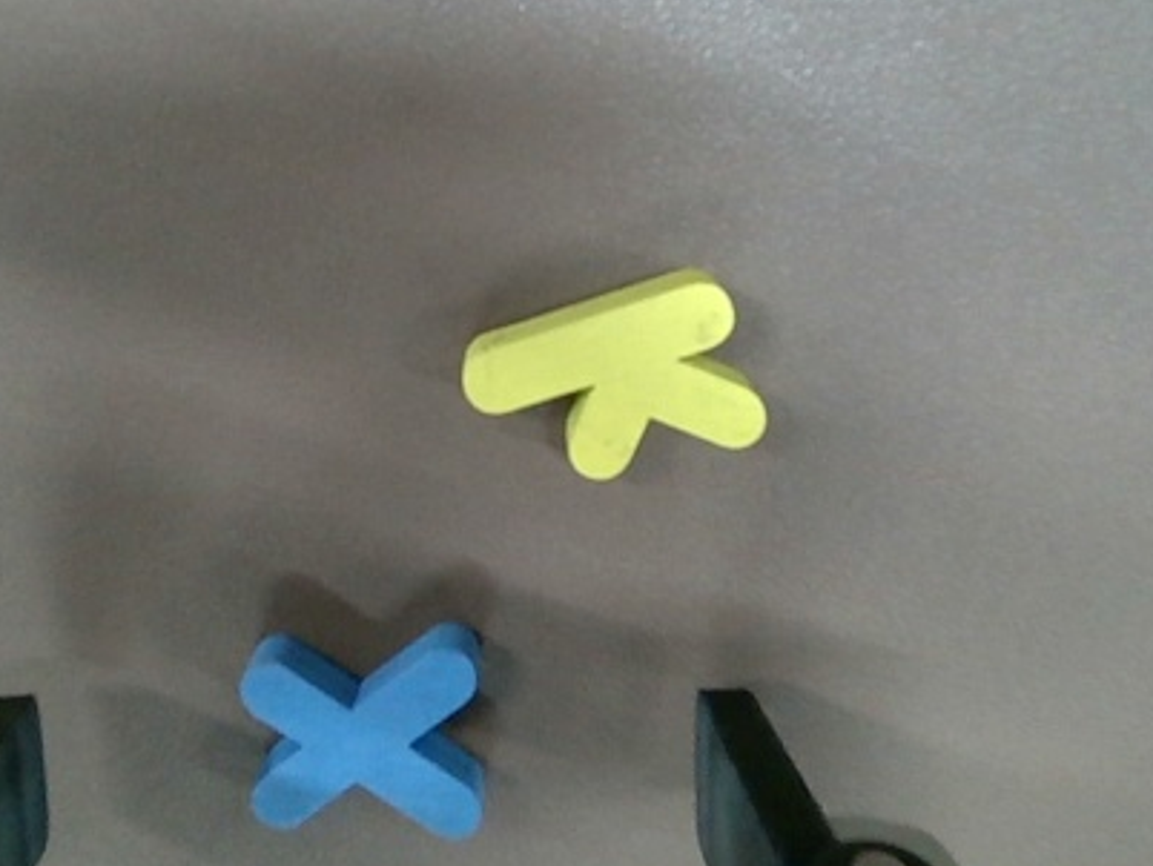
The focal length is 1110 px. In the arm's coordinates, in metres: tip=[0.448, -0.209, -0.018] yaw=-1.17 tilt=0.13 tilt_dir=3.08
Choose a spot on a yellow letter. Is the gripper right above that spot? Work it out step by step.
Yellow letter: pixel (615, 371)
Going straight down, the gripper lands at: (372, 709)
Gap right in the image ≈ 0.032 m
Gap up in the image ≈ 0.058 m
Image right, in the arm's axes = (cos(yaw), sin(yaw)) = (cos(-1.17), sin(-1.17)) = (0.390, -0.921)
Image up, in the arm's axes = (-sin(yaw), cos(yaw)) = (0.921, 0.390)
Move = gap right * image right + gap up * image up = 0.032 * (0.390, -0.921) + 0.058 * (0.921, 0.390) = (0.066, -0.007) m
New position = tip + move = (0.448, -0.209) + (0.066, -0.007) = (0.514, -0.216) m
Length of the move = sqrt(0.066^2 + (-0.007)^2) = 0.066 m
Lined up (within 0.02 m)? 0.066 >= 0.02, so no
